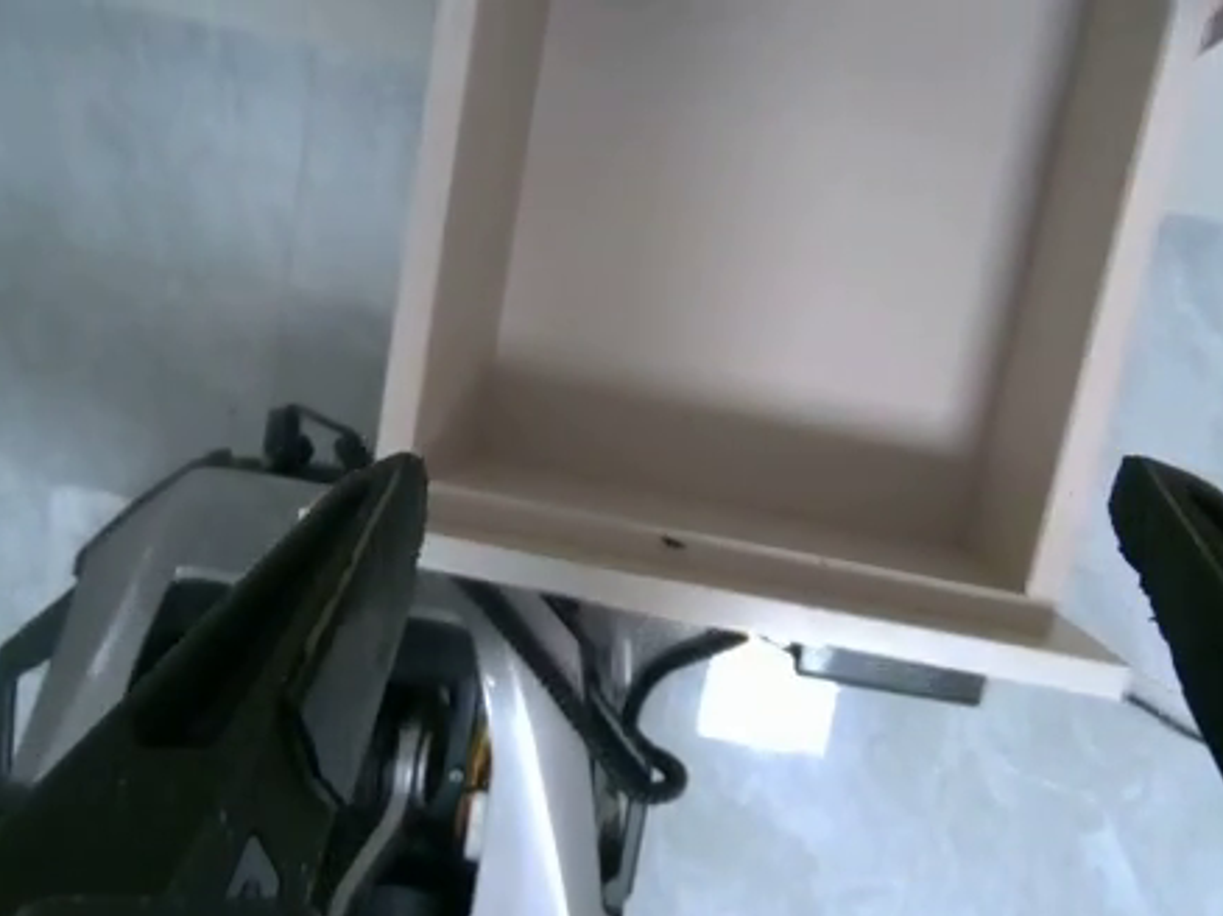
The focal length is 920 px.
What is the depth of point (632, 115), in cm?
56.5
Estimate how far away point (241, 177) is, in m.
0.91
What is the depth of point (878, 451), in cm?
60.3
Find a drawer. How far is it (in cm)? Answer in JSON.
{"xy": [783, 222], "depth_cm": 58.0}
